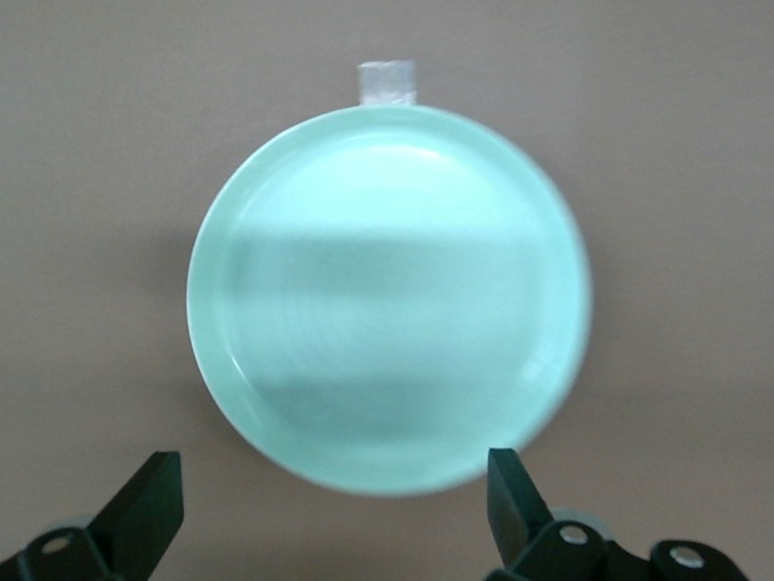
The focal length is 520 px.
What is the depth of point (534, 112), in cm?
24.5
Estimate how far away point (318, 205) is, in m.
0.25
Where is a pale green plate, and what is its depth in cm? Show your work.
Location: (388, 279)
Opposite edges: (388, 106), (388, 494)
Size in the image = 494 - 106 = 388 px
Real size ≈ 18.5 cm
Distance = focal length * real size / size in the image = 520 * 18.5 / 388 = 24.8 cm
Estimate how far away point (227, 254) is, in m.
0.25
